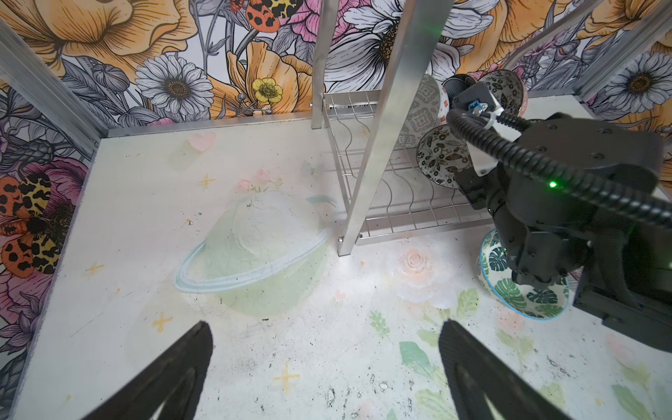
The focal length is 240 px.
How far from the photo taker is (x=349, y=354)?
1.049 feet

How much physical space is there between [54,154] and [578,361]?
884mm

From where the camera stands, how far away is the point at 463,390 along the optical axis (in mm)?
83

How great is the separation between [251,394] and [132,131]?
1.714ft

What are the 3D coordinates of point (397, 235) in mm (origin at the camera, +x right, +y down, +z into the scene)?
(100, 43, 336)

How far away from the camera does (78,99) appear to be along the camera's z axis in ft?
1.423

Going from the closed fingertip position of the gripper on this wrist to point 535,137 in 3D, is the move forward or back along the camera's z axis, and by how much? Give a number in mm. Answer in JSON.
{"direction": "forward", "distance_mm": 77}

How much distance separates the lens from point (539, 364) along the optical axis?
32.8 centimetres

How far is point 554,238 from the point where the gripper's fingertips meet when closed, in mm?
202

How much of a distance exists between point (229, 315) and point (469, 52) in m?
0.658

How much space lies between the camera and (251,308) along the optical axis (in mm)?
339

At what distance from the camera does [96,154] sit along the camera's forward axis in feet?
1.453

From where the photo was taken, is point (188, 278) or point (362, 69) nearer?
point (188, 278)

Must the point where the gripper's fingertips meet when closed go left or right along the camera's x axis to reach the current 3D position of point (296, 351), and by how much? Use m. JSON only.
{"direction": "left", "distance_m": 0.041}

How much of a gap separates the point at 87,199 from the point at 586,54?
3.633 ft

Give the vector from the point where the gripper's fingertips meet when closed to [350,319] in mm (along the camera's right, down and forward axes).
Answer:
(34, 107, 246)

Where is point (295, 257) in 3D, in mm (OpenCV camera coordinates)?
(-51, 82, 376)

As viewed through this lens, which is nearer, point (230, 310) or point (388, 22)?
point (230, 310)

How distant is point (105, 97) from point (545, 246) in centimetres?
68.2

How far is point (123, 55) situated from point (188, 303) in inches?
15.57

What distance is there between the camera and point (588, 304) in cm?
18.1

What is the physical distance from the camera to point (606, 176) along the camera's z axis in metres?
0.141

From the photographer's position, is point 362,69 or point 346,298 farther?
point 362,69

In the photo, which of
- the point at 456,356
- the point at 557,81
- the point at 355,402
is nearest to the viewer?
the point at 456,356

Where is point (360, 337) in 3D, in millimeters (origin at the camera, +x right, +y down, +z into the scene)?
(46, 177, 330)

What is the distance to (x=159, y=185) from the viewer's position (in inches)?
16.56

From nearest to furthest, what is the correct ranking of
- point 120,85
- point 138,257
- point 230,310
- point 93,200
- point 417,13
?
point 417,13 → point 230,310 → point 138,257 → point 93,200 → point 120,85
